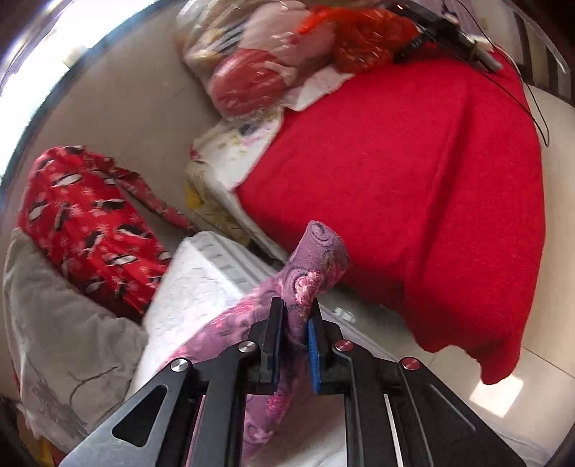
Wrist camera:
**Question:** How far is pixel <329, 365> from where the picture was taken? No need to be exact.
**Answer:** approximately 7 cm

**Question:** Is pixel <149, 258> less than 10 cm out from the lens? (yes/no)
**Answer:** no

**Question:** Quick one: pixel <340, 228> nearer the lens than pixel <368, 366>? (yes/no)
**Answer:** no

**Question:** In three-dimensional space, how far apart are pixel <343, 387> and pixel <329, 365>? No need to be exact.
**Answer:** approximately 1 cm

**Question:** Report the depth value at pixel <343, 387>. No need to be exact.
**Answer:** approximately 6 cm

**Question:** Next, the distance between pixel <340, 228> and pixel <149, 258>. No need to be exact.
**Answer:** approximately 29 cm

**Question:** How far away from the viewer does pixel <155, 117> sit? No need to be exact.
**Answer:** approximately 42 cm

